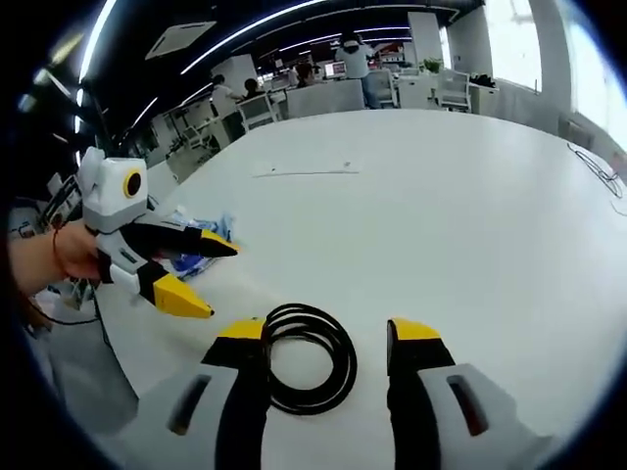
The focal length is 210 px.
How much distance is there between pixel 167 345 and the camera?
0.21m

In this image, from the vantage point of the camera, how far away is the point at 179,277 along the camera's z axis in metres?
0.29

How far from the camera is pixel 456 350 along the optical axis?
0.14 meters

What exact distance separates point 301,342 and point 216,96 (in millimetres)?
3940

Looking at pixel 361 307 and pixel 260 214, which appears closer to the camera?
pixel 361 307

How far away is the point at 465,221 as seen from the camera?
0.25 metres

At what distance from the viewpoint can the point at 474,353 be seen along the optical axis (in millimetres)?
134

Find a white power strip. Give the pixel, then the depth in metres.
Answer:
[304,168], 0.480 metres

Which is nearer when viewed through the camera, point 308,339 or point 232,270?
point 308,339

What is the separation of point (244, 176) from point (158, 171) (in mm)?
1869

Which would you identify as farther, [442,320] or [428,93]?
[428,93]

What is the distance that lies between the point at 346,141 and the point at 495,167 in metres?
0.41

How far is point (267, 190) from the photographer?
0.45 metres

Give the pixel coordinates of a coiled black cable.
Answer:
(308, 356)

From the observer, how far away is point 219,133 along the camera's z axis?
12.077 ft

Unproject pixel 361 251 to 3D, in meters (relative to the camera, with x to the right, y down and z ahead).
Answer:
(0.050, 0.028, 0.266)

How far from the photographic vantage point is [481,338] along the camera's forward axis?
5.59 inches

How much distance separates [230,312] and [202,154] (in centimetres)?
501.1

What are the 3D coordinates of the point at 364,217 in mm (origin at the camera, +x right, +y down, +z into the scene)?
(63, -18, 310)
